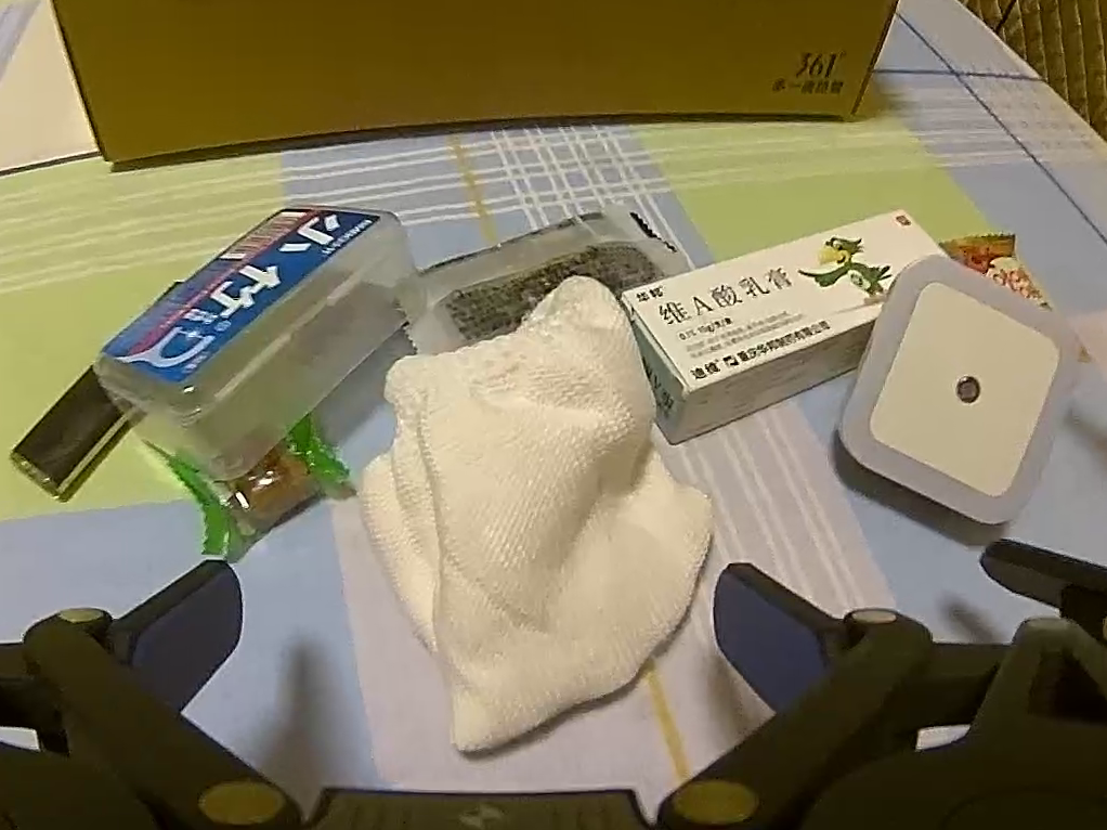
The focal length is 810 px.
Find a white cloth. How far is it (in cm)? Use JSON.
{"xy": [539, 541], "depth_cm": 16.6}
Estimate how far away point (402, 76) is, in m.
0.285
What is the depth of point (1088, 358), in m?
0.255
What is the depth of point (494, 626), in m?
0.162
